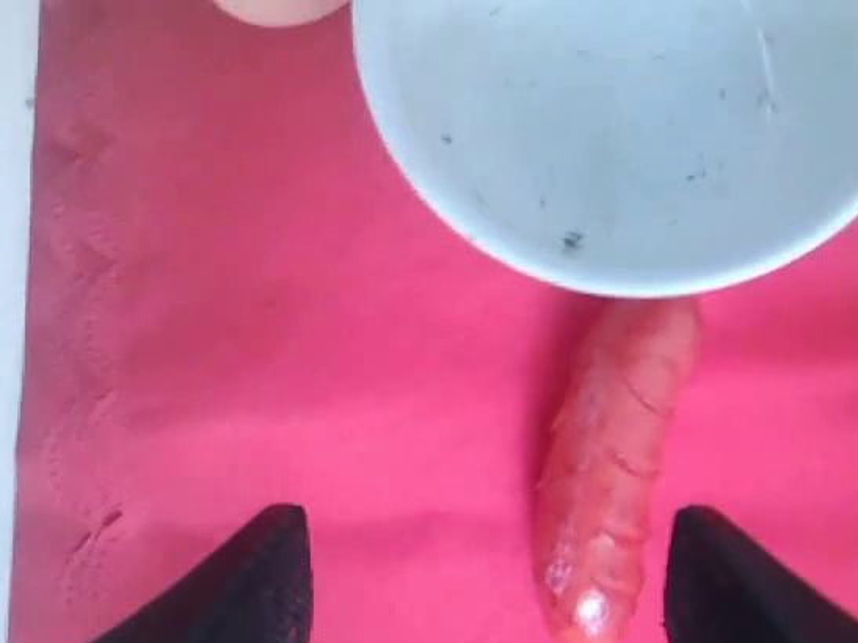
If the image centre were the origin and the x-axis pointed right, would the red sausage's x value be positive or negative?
positive
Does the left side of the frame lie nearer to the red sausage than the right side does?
no
